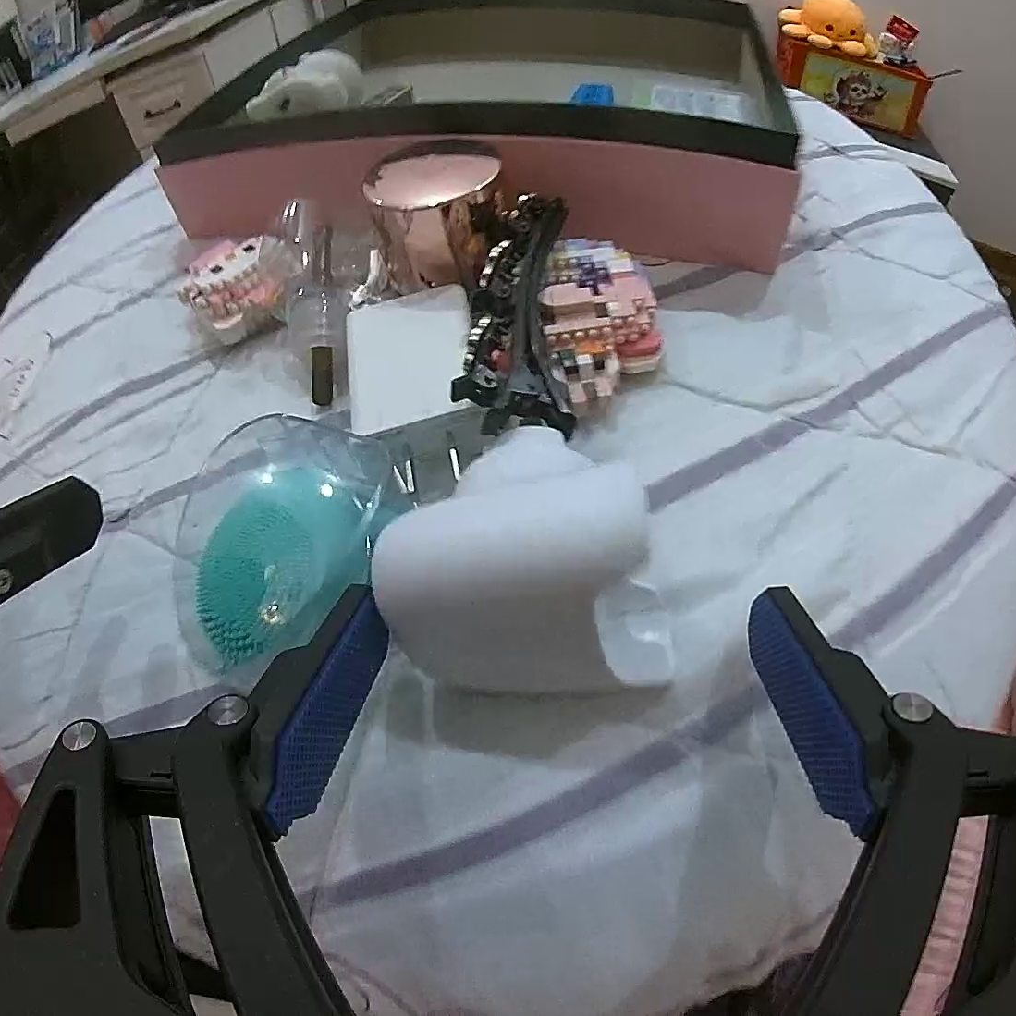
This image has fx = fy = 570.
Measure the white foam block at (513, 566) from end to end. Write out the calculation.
True size ≈ 5.4 cm
Opposite edges: (493, 447), (536, 695)
Apparent size = √((536 - 493)² + (695 - 447)²) = 252 px
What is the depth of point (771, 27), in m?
1.002
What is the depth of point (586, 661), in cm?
10.2
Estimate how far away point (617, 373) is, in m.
0.161
